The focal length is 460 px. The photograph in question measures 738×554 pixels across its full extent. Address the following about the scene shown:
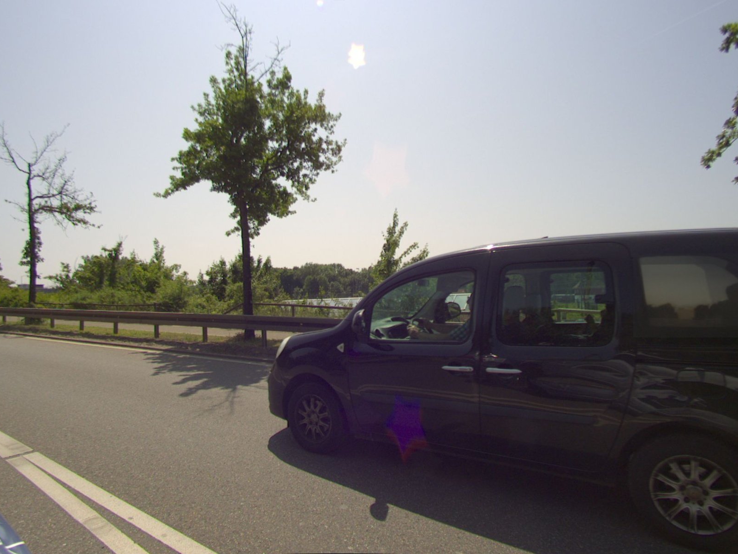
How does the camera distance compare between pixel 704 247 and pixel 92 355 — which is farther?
pixel 92 355

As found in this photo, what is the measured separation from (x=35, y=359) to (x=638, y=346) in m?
10.8

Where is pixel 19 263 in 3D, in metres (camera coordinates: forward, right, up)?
(17.60, -13.98, 0.52)

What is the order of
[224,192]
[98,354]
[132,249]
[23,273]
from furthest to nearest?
[132,249], [23,273], [224,192], [98,354]

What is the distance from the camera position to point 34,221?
17.8 metres

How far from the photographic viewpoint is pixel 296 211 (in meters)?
13.2

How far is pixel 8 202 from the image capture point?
16.5 m

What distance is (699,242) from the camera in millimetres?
2680

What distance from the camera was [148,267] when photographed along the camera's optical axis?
23.9 metres

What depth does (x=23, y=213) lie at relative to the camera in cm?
1700

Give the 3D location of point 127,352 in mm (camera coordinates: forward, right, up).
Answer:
(10428, -5654, -1704)

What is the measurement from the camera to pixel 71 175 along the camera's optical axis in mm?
18664

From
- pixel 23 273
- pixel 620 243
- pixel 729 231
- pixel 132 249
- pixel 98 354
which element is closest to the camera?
pixel 729 231

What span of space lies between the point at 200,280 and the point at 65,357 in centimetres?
1288

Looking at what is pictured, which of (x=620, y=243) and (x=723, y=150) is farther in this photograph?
(x=723, y=150)

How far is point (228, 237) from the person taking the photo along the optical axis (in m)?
13.2

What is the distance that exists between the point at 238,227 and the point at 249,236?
1.88 metres

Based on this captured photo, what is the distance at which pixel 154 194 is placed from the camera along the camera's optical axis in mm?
12439

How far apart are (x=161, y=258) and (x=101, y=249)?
22.0 ft

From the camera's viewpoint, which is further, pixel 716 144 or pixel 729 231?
pixel 716 144

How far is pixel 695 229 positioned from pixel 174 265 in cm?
2617

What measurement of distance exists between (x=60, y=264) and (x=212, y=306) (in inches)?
914

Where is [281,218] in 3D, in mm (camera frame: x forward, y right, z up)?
(13939, -2703, 1739)
